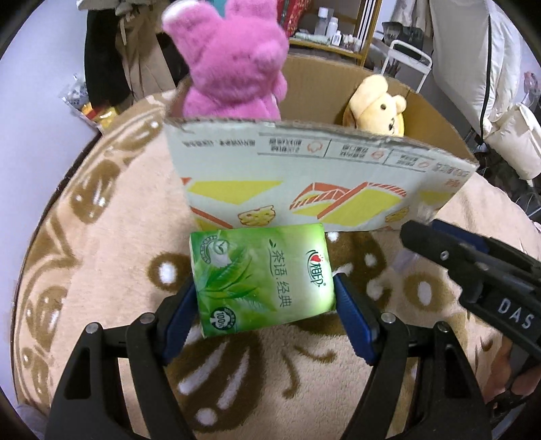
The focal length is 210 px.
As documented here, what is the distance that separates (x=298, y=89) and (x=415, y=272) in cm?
23.7

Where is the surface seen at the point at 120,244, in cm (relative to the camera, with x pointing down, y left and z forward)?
(2.4, 14.8, 16.7)

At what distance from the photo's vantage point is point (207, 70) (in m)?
0.081

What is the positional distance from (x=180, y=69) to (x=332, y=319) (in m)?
1.118

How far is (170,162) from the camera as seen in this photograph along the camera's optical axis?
222mm

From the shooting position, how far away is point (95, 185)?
20.3 centimetres

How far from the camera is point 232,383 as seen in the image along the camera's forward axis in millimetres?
125

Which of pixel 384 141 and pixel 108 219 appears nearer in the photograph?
pixel 384 141

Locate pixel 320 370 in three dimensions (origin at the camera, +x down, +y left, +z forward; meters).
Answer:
(0.123, -0.042, 0.135)

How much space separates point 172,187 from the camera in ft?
0.663

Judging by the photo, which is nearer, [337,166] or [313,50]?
[337,166]

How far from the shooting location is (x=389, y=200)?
147mm

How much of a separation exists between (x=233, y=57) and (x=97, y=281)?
21.6cm

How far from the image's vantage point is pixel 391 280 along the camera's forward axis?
0.175 m

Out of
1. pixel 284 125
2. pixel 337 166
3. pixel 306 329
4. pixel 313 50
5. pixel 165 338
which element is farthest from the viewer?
pixel 313 50

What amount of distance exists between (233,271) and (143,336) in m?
0.051

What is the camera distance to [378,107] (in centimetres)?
17.6
